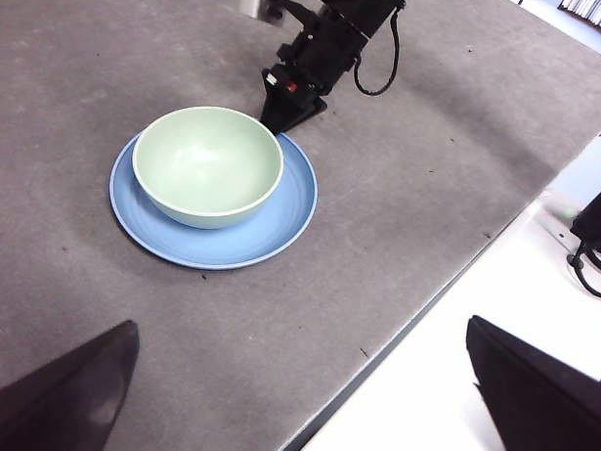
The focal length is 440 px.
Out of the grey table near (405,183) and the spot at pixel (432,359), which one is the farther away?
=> Looks like the grey table near (405,183).
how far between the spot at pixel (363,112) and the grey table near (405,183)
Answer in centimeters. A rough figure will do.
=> My estimate is 13 centimeters.
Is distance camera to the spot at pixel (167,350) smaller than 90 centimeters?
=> yep
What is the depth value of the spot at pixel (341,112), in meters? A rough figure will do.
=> It's roughly 0.59 meters from the lens.
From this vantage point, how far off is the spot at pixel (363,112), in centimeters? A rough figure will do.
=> About 60 centimeters.
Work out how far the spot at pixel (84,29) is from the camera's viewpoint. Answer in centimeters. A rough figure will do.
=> Maybe 59 centimeters.
